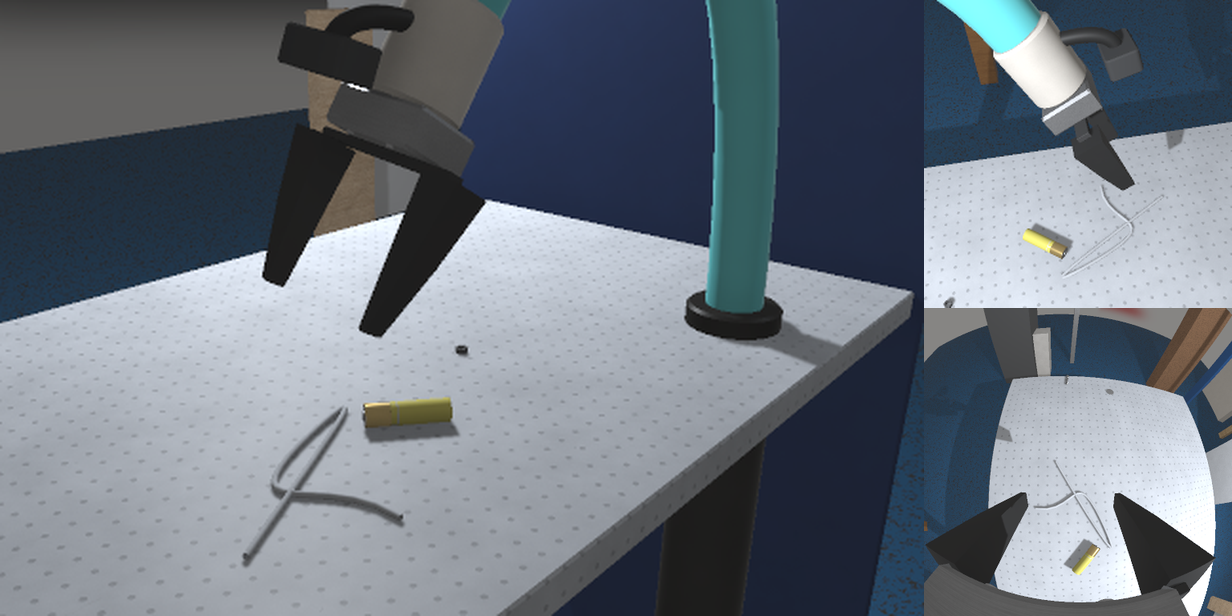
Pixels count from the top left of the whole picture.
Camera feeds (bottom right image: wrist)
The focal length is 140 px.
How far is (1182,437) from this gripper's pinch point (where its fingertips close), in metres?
0.395

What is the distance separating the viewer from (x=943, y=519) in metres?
0.748

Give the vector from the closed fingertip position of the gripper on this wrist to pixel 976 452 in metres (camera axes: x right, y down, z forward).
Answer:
(-0.841, -0.114, 0.833)

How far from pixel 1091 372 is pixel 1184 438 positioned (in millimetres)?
1399

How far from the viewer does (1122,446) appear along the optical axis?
0.988 ft

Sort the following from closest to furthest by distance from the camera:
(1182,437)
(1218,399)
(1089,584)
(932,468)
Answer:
(1089,584)
(1182,437)
(932,468)
(1218,399)

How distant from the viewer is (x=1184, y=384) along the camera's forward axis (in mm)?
1604

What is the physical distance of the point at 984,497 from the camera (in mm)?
869

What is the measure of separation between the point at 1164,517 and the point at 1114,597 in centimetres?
21.3

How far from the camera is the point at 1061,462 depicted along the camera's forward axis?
0.277 meters

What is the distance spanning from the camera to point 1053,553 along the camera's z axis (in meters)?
0.221

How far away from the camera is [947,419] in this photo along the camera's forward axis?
1033mm

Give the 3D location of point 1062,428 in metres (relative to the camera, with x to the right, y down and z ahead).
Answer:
(-0.034, -0.073, 0.300)

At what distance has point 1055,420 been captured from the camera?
1.002 ft

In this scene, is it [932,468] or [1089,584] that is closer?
[1089,584]

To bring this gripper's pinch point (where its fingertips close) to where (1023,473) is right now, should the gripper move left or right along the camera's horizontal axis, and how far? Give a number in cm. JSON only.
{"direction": "left", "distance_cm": 9.9}

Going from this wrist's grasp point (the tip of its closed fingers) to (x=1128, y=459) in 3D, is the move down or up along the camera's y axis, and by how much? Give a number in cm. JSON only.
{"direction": "up", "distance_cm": 4.3}

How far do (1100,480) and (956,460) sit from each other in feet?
4.246

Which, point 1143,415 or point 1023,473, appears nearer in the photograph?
point 1023,473

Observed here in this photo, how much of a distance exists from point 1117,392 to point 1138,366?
71.70 inches

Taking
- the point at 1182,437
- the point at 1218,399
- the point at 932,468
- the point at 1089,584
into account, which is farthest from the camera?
the point at 1218,399

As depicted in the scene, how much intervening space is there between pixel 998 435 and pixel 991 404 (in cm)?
118.8

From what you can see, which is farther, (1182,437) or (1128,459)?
(1182,437)

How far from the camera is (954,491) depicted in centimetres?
84.2

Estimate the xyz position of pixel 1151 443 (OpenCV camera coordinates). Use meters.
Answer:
(0.181, -0.047, 0.313)

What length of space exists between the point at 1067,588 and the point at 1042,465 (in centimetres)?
25.7

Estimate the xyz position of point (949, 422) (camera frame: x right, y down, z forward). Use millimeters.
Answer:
(-1390, -428, 1024)
